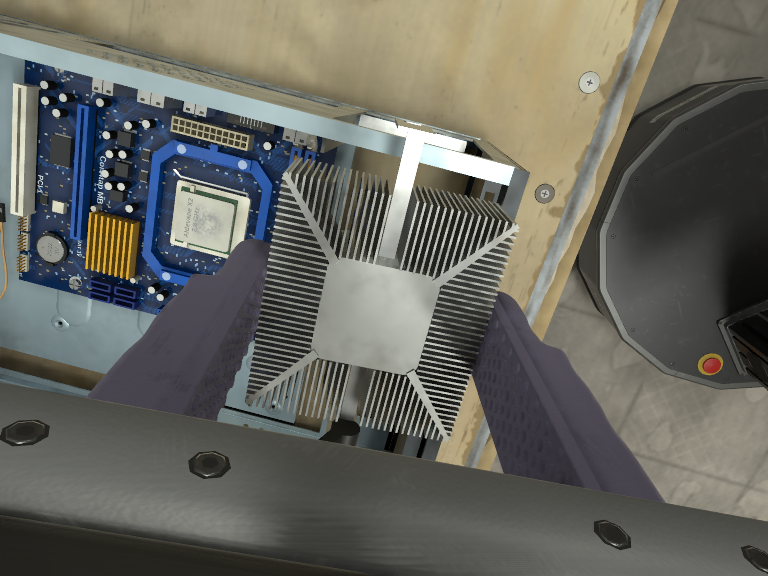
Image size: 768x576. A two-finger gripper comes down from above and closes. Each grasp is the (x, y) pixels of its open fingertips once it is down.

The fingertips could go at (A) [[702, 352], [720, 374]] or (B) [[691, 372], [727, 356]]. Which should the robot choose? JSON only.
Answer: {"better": "A", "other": "blocked"}

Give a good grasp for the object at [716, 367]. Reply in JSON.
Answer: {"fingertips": [[701, 353], [719, 375]]}

